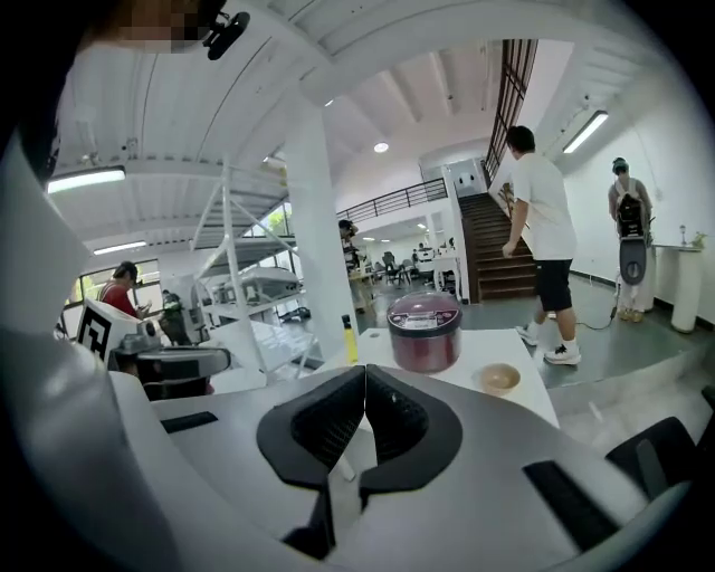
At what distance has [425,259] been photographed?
562.2cm

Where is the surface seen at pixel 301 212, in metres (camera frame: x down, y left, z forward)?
(-0.479, 0.433, 1.043)

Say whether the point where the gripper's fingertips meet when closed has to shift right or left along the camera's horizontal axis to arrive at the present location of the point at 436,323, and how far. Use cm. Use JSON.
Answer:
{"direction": "right", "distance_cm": 20.1}

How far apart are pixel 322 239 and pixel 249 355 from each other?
3.532 ft

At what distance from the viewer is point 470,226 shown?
2.150 m

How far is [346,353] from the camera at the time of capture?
76.7 cm

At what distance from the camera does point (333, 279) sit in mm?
1134

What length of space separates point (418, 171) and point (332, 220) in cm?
678.1

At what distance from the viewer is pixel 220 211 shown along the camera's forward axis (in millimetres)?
1104

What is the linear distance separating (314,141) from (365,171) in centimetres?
694.2

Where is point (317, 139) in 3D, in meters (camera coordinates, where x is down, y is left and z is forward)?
(-1.129, 0.372, 1.047)

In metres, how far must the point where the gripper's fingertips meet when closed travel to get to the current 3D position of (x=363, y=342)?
0.795

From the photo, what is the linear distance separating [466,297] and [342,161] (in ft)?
25.202

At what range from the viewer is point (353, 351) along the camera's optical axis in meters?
0.667

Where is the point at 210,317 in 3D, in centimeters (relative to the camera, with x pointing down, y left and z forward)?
(59.5, 272.9, 232.4)

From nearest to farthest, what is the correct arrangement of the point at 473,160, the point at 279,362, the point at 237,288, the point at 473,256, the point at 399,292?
the point at 237,288
the point at 279,362
the point at 473,256
the point at 399,292
the point at 473,160

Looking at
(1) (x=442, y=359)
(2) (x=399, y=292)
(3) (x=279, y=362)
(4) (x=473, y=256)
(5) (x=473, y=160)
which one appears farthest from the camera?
(5) (x=473, y=160)

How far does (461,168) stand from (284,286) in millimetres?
7834

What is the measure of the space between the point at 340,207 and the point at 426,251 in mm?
4725

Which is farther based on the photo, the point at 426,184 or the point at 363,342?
the point at 426,184

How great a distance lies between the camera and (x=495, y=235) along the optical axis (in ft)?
10.344

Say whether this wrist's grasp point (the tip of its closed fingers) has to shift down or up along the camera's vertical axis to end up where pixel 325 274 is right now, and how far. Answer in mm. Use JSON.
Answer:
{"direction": "up", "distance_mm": 117}

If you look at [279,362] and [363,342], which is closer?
[363,342]

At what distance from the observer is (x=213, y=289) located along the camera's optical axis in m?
1.685

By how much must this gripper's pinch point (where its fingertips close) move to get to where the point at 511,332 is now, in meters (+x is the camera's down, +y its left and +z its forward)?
(0.168, -0.670, 0.506)

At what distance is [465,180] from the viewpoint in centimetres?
563.8

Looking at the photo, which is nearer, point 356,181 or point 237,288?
point 237,288
